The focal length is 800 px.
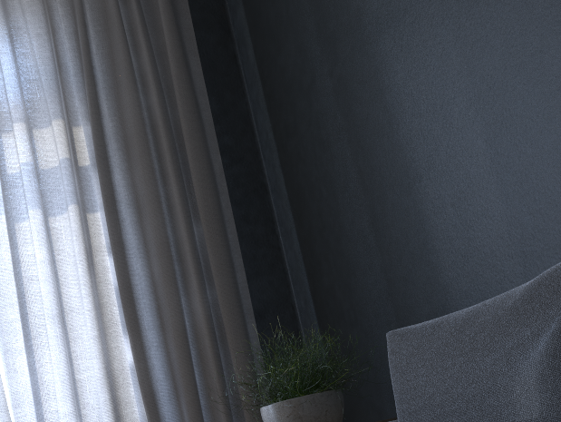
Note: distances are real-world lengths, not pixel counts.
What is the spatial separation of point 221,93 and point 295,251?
80cm

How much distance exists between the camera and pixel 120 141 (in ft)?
10.4

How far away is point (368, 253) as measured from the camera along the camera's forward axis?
8.54 ft

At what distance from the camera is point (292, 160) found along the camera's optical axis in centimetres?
316

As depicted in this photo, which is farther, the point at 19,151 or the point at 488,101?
the point at 19,151

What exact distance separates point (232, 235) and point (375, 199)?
83 cm

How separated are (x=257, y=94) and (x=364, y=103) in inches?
40.8

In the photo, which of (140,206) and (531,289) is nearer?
(531,289)

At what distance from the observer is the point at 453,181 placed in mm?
2068

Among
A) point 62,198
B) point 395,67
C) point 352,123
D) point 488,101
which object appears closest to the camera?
point 488,101

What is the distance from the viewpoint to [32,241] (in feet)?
9.51

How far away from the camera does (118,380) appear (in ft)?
9.21

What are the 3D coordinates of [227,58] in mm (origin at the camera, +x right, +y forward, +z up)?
(-233, 3623, 674)

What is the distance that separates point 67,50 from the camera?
3.23 m

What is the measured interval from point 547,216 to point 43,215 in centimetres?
190

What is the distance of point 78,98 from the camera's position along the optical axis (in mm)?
3178

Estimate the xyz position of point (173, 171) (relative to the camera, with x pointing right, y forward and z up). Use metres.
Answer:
(-0.41, 3.12, 0.15)

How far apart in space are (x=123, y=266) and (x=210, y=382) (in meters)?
0.53

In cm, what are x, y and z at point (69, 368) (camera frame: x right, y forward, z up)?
(-74, 281, -56)

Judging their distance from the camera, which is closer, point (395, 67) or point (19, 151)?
point (395, 67)

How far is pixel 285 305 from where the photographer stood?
3.31 metres

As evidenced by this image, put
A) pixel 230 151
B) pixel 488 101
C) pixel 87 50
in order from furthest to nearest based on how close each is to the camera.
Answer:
1. pixel 230 151
2. pixel 87 50
3. pixel 488 101

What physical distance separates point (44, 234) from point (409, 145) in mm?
1430
